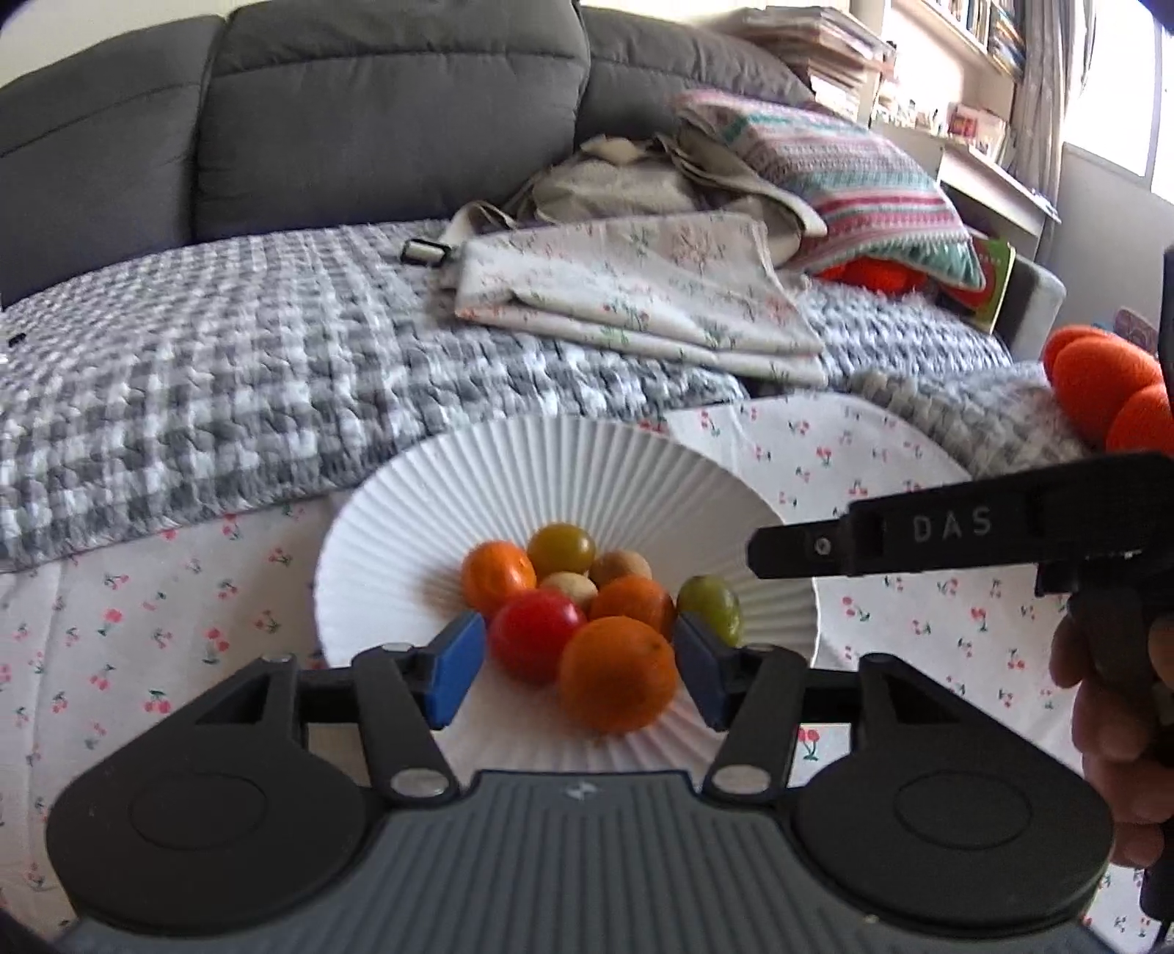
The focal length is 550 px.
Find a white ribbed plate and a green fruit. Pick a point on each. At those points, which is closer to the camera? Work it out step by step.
White ribbed plate: at (646, 494), depth ≈ 28.9 cm
Green fruit: at (706, 597), depth ≈ 21.3 cm
Comparison: 21.3 < 28.9
Closer to the camera: green fruit
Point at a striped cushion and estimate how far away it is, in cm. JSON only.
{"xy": [878, 203], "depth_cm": 50.8}
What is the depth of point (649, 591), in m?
0.220
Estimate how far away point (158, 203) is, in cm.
51.2
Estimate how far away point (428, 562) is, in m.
0.244
